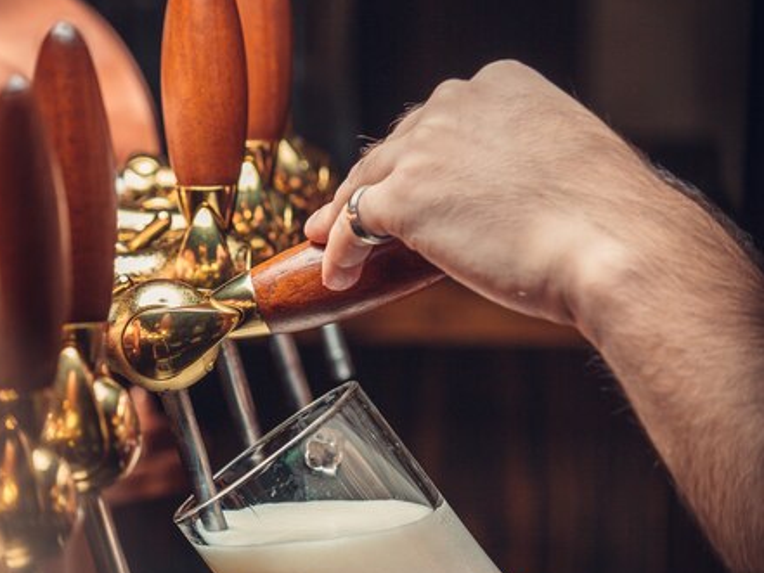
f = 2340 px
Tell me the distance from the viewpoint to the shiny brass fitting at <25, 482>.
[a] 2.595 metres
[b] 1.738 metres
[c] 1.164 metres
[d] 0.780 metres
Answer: d
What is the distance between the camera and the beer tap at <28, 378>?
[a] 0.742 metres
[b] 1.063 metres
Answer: a
